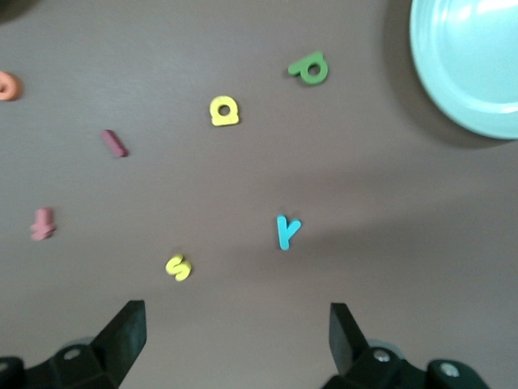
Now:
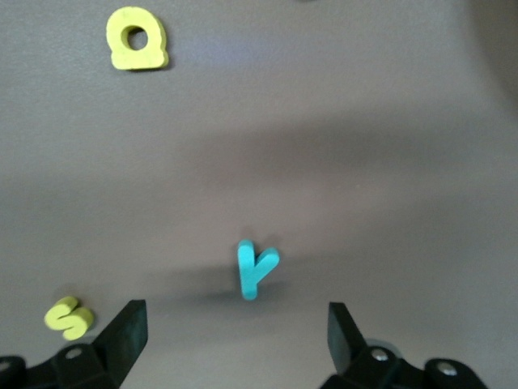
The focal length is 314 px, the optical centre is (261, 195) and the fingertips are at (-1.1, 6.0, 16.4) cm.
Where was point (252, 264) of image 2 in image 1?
[285, 228]
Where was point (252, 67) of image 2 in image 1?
[281, 121]
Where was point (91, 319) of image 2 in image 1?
[190, 267]
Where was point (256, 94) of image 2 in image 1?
[284, 134]
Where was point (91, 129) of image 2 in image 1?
[197, 156]
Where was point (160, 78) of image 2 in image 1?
[234, 128]
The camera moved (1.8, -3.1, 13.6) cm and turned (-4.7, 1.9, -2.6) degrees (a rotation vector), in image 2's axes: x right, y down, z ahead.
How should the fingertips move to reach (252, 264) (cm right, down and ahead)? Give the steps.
Same point in image 1: (285, 228)
Lens distortion: small
Without the rotation = (285, 228) rotated by (4.7, -1.9, 2.6) degrees = (274, 203)
Disparity in y = 203 - 264 = -61 px
Pixels from centre = 203 - 195 = 8 px
Depth = (focal length * move down - pixels from centre * move ahead) / disparity = (314 * (-3.1) - 8 * 13.6) / (-61) = (-973.4 - 108.8) / (-61) = -1082.2 / (-61) = 17.7 cm
Right of the camera = (x - centre x) * depth / focal length = (252 - 261) * 17.7 / 314 = -0.5 cm
Down from the camera = (y - centre y) * depth / focal length = (264 - 195) * 17.7 / 314 = 3.9 cm
From the fingertips = (right, down, depth) - fingertips = (-0.5, 3.9, 17.7) - (-1.1, 6.0, 16.4) = (0.6, -2.1, 1.3) cm
Between the fingers? no
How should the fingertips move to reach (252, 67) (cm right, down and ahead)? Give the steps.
Same point in image 1: (281, 121)
Lens distortion: small
Without the rotation = (281, 121) rotated by (4.7, -1.9, 2.6) degrees = (275, 94)
Disparity in y = 94 - 67 = 27 px
Pixels from centre = 94 - 195 = -101 px
Depth = (focal length * move down - pixels from centre * move ahead) / disparity = (314 * (-3.1) - (-101) * 13.6) / 27 = (-973.4 - (-1373.6)) / 27 = 400.2 / 27 = 14.8 cm
Right of the camera = (x - centre x) * depth / focal length = (252 - 261) * 14.8 / 314 = -0.4 cm
Down from the camera = (y - centre y) * depth / focal length = (67 - 195) * 14.8 / 314 = -6.0 cm
From the fingertips = (right, down, depth) - fingertips = (-0.4, -6.0, 14.8) - (-1.1, 6.0, 16.4) = (0.7, -12.0, -1.6) cm
Between the fingers? no
